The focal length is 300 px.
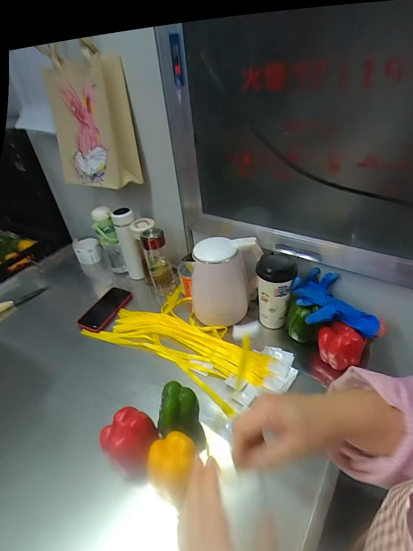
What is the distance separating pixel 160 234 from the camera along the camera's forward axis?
0.773 metres

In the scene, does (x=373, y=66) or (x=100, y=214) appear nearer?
(x=373, y=66)

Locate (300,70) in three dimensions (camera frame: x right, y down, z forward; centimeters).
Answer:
(15.9, -34.7, 50.3)

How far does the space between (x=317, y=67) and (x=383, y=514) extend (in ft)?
1.919

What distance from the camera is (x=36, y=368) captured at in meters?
0.703

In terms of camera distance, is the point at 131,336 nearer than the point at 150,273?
Yes

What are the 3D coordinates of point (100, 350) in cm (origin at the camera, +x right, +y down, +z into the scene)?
(-26.3, 18.6, 74.0)

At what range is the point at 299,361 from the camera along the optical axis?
71.2cm

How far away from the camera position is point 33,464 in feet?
1.781

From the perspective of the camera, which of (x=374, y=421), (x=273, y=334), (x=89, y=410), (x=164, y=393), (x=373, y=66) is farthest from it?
(x=273, y=334)

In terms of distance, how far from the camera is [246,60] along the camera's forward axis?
534 millimetres

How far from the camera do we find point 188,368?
2.225 ft

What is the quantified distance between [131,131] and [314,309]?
2.069 ft

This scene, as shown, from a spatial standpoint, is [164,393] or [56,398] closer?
[164,393]

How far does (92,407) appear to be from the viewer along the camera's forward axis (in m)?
0.618

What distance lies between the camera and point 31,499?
0.506 metres

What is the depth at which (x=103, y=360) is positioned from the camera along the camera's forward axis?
71.4 cm

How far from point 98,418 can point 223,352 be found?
0.294 meters

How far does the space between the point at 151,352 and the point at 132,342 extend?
6.3cm

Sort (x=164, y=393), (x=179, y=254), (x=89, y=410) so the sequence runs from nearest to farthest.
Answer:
(x=164, y=393)
(x=89, y=410)
(x=179, y=254)

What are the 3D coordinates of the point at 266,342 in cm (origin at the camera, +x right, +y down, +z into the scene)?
(15.6, 17.3, 77.7)

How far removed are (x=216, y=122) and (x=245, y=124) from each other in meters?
0.085

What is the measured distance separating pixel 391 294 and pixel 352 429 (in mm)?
426
